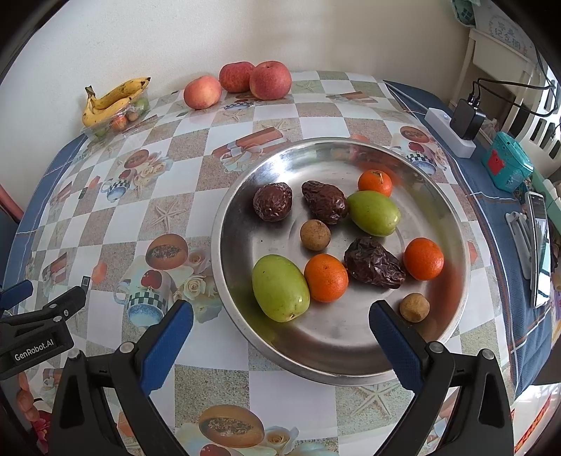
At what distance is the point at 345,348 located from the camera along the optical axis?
148 millimetres

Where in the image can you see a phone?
(540,246)

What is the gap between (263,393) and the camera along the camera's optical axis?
13.7cm

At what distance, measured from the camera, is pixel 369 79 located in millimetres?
355

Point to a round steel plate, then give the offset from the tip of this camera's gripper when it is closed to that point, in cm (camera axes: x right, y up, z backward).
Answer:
(438, 225), offset (16.4, 5.3, -4.9)

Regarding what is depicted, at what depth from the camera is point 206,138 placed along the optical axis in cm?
27.6

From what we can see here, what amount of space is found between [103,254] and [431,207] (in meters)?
0.388

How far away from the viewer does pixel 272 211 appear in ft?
0.613

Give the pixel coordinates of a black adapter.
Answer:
[464, 121]

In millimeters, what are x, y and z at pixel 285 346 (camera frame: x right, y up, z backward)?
(4, -73, -137)

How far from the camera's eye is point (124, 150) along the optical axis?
0.986ft

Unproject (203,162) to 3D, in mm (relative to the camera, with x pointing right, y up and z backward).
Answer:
(-100, 103, -257)

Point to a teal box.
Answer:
(506,167)

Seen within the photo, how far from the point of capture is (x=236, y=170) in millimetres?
246

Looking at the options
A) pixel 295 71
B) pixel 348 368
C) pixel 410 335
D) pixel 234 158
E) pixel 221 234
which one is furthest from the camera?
pixel 295 71

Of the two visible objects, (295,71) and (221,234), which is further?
(295,71)

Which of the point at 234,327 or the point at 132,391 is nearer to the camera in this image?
the point at 132,391

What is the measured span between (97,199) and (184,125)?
192 millimetres

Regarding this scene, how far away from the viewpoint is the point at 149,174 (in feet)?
0.851

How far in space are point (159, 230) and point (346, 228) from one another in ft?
0.655

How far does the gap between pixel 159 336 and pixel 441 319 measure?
19.4 centimetres
